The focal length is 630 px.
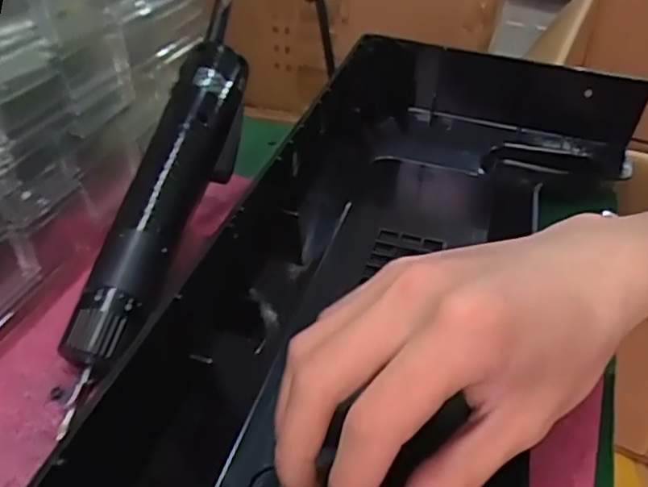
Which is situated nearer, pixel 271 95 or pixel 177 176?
pixel 177 176

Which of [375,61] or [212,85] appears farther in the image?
[375,61]

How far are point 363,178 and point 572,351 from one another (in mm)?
280

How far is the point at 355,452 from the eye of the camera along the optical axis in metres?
0.192

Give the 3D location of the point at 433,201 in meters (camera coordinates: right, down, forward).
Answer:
(0.081, -0.031, 0.469)

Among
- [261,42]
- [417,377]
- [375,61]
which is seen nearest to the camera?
[417,377]

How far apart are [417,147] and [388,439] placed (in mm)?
289

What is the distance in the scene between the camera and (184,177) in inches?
12.84

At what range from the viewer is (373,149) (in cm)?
44.2

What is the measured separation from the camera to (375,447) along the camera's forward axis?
0.628ft

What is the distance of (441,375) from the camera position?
0.189 metres

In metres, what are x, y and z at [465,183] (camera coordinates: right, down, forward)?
(0.100, -0.043, 0.450)

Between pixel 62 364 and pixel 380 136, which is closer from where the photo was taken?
pixel 62 364

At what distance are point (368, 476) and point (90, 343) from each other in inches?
5.61

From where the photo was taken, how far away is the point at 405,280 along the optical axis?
21.2cm

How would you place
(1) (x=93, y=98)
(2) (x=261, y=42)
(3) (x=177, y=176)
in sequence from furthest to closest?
(2) (x=261, y=42), (1) (x=93, y=98), (3) (x=177, y=176)

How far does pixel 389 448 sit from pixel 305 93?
908 mm

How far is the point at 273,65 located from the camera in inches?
40.62

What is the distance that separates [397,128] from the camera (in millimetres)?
461

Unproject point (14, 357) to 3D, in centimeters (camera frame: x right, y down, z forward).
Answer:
(-14.3, 5.3, 29.3)

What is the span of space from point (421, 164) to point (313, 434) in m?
0.280

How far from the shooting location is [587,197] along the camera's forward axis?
1.431 ft

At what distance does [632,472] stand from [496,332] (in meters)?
0.466
